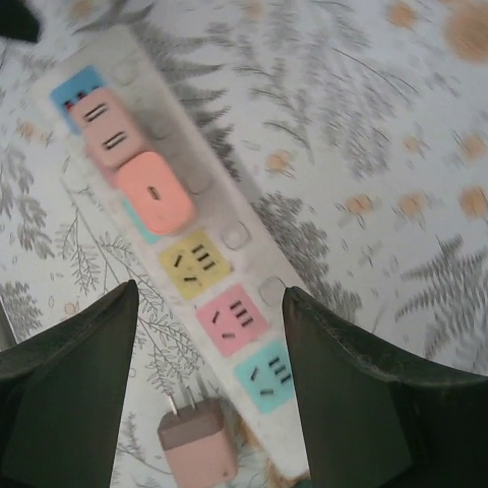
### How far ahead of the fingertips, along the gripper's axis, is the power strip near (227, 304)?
around 0.048m

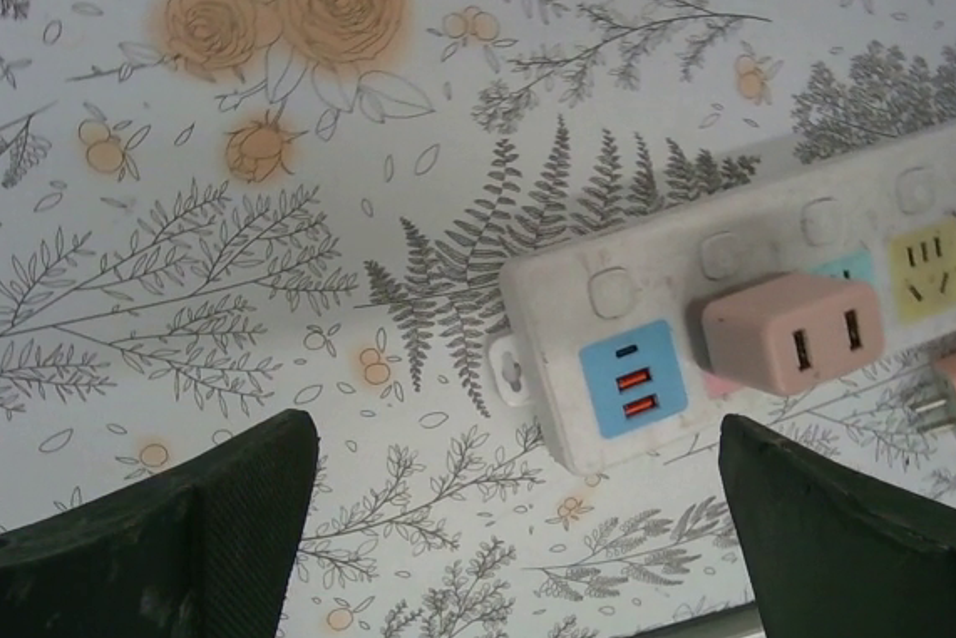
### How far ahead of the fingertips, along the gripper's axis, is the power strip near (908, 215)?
around 0.113m

